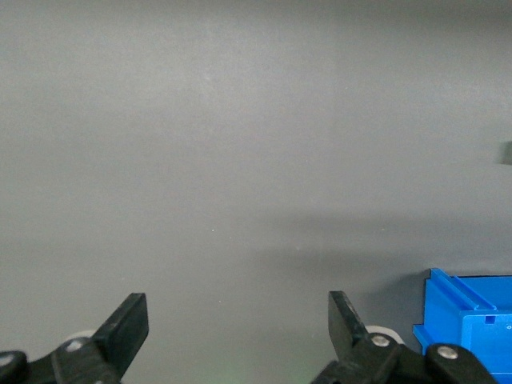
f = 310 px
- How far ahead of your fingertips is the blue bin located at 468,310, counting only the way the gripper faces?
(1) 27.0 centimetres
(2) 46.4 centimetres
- 1
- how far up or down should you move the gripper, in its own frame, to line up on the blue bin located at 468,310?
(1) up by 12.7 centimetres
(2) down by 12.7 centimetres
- 2
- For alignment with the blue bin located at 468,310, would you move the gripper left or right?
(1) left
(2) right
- 2
